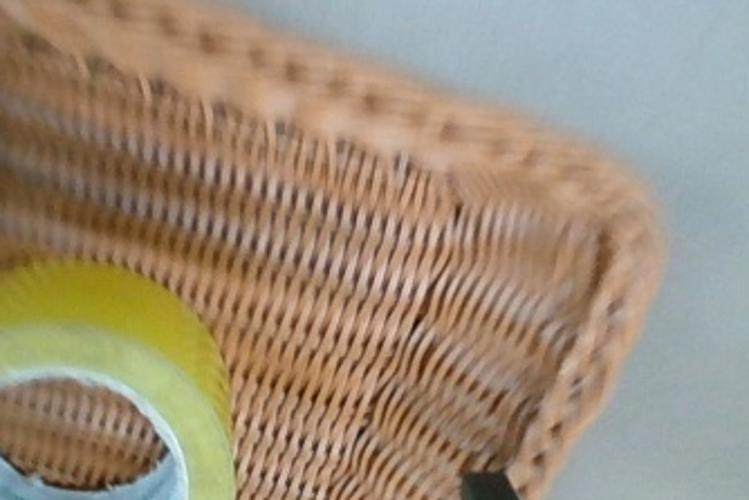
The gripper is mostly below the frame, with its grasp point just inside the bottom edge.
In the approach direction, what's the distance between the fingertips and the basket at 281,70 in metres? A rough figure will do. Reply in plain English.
Something like 0.07 metres.
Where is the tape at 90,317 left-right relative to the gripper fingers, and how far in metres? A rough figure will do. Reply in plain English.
It comes to 0.04 metres left.
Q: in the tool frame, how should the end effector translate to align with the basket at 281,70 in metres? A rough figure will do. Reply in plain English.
About 0.02 metres right and 0.08 metres up.
